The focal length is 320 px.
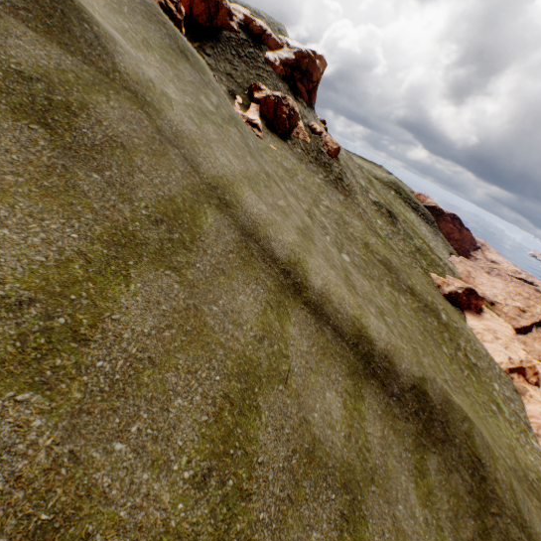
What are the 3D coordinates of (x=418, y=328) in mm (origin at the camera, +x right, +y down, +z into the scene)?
(11428, 4405, 24823)

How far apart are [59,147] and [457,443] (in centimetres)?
1458

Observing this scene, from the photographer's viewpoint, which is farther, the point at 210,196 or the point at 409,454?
the point at 409,454

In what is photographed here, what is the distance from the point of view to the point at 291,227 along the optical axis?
41.7 feet

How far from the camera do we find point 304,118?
36.8 m

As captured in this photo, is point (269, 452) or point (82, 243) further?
point (269, 452)

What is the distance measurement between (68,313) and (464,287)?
5153 centimetres

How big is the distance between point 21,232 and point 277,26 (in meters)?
48.2

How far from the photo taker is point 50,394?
142 inches

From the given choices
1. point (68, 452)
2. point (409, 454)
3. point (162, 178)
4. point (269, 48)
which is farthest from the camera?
point (269, 48)

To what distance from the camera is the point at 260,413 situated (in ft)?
19.2

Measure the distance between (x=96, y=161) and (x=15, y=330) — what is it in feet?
11.8

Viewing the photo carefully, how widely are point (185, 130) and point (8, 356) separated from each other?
7.86m

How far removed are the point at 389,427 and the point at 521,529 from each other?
7.78 metres

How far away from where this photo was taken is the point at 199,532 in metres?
4.09

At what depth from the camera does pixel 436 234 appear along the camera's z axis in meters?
74.0

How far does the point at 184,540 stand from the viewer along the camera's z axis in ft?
12.8

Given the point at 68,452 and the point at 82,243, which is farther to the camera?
the point at 82,243

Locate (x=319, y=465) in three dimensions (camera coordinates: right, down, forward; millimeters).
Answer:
(946, 3773, 6312)

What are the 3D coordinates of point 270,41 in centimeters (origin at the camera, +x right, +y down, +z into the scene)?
(0, -2759, 3731)

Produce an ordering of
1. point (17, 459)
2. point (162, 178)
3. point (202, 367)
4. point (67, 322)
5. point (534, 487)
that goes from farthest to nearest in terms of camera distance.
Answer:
point (534, 487) → point (162, 178) → point (202, 367) → point (67, 322) → point (17, 459)

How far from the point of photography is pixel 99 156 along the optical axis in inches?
238

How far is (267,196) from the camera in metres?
13.0
